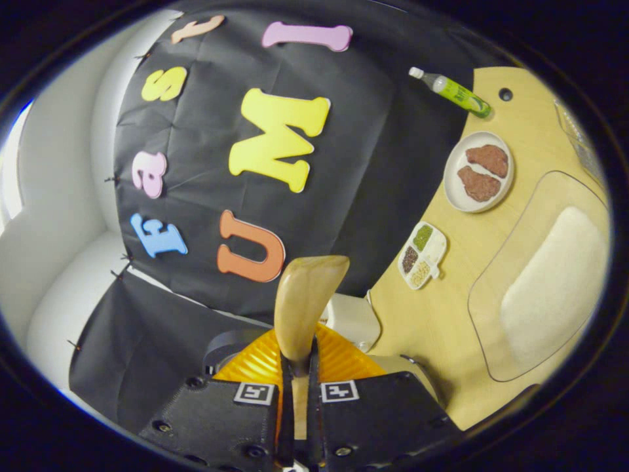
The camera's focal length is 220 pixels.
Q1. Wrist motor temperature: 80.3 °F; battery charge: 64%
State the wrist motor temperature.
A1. 80.3 °F

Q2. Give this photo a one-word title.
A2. Letters

Q3. Please tell me the depth of the point at pixel (306, 302) as seen from the camera. Give it in meters.
A3. 0.089 m

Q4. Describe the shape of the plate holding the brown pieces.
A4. The plate is round.

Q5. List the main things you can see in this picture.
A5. There are colorful letters on a black backdrop, a green bottle, a plate of brown food, a small divided dish, a board with something white on it, and a gripper holding a wooden object.

Q6. Judging from the image, how far is the point at pixel (306, 302) from the spot at (293, 115), in meters?
A6. 0.617 m

